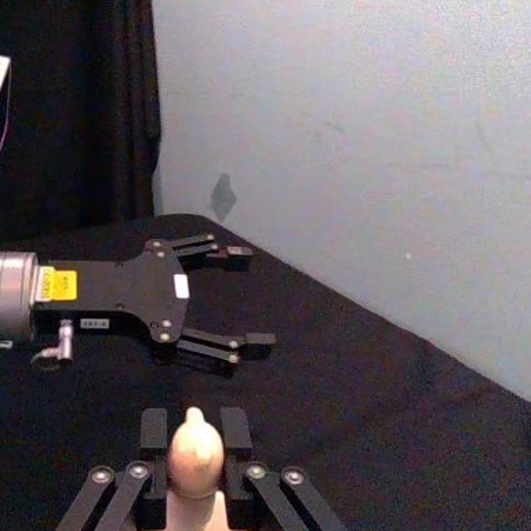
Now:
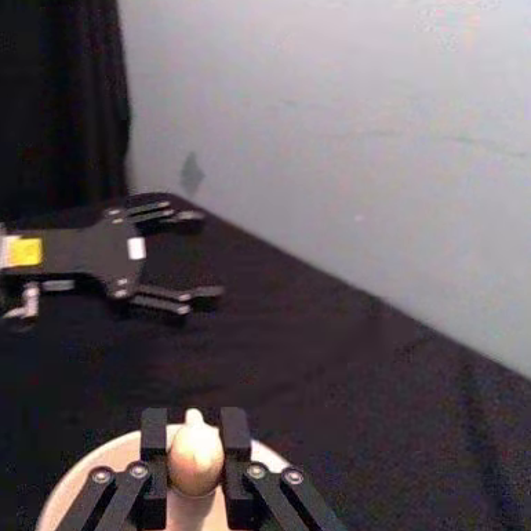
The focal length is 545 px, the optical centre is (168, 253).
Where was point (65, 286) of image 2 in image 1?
[102, 324]
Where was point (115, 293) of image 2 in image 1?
[159, 336]
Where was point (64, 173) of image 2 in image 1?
[90, 190]
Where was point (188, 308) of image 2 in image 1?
[237, 355]
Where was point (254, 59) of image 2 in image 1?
[298, 81]
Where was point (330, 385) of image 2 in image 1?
[383, 438]
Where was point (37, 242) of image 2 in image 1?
[73, 274]
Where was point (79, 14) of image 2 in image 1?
[113, 29]
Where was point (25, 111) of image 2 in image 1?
[54, 126]
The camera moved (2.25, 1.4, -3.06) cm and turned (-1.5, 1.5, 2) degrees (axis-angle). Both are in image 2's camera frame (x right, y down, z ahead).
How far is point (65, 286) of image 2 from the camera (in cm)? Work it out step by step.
Match in image 1: (102, 324)
Lens distortion: small
Corrected for the turn = (102, 324) rotated by (1.5, -1.5, -2) degrees = (90, 312)
Parallax in y = 312 - 286 = 26 px
Pixels from centre = 312 - 253 = 59 px
Depth = (focal length · move down - pixels from centre · move ahead) / parallax = (545 · 1.4 - 59 · (-3.06)) / 26 = (763 - (-180.54)) / 26 = 943.54 / 26 = 36.3 cm
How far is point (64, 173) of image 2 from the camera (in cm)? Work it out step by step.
Match in image 1: (90, 190)
Lens distortion: small
Corrected for the turn = (90, 190) rotated by (1.5, -1.5, -2) degrees = (73, 178)
Parallax in x = 73 - 64 = 9 px, too small to triangulate
Depth by eye ≈ 100.5 cm
